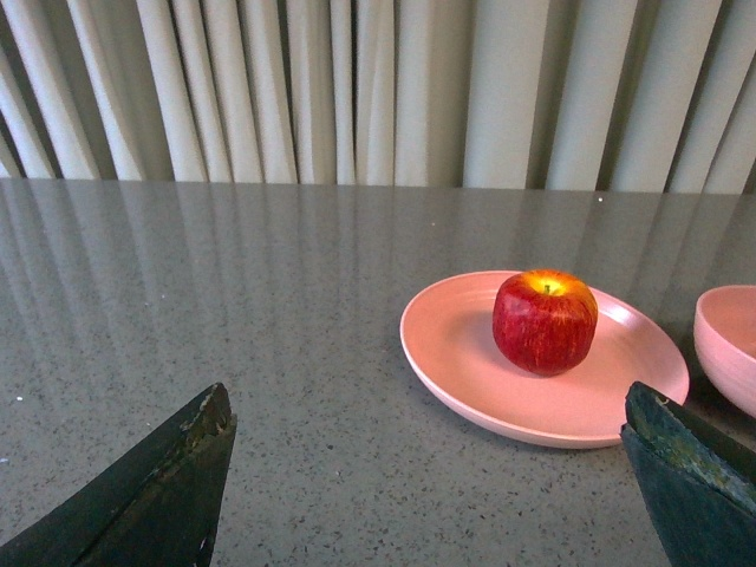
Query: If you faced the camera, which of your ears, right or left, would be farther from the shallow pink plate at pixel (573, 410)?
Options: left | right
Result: right
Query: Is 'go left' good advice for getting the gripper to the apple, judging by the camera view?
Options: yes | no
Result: no
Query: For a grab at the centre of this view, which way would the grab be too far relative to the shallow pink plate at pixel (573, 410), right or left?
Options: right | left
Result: left
